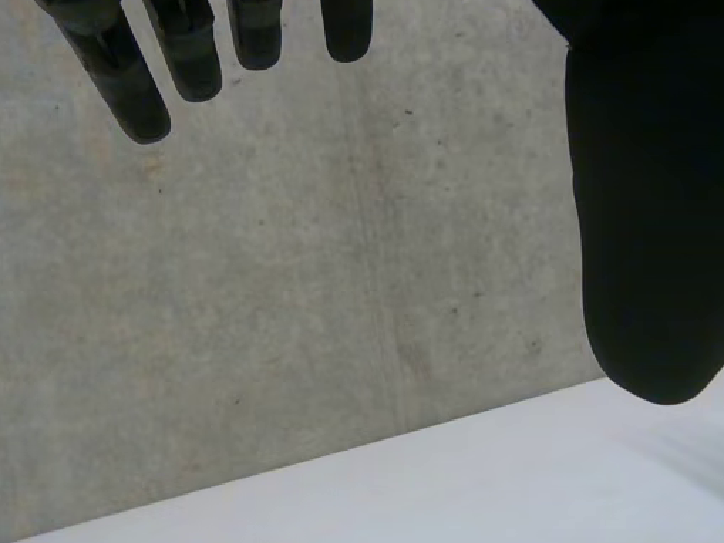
I want to know how far the surface at 238,151 is from the camera.
679 mm.

Distance between the surface at 329,337 and the surface at 625,432 please
378 mm.

Estimate depth: the surface at 625,432.
652 mm.

How far is the surface at 499,309 from where the picture was taken?
785 mm.

The surface at 114,472 is how far from the surface at 499,309?
544 mm.

Find the distance between the surface at 97,131 and the camera.
640 mm.

What depth would a depth sensor at the camera report for the surface at 329,337?
731 mm.

